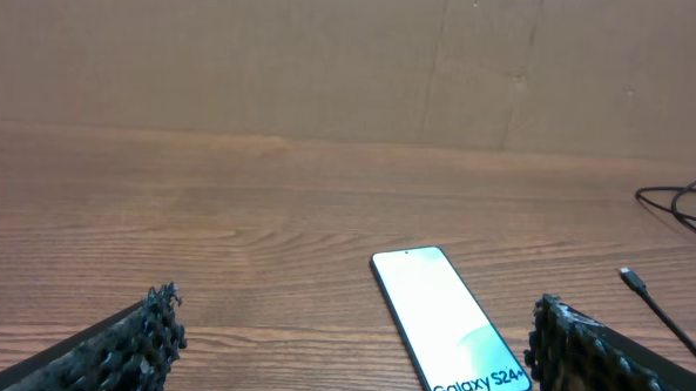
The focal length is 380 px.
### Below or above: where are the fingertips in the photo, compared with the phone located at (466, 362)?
The fingertips appear above the phone located at (466, 362) in the photo.

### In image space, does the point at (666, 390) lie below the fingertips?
Yes.

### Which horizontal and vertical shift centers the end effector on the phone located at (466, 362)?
7.8 centimeters to the right and 16.5 centimeters down should do it.

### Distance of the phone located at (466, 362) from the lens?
27.4 centimeters, roughly.

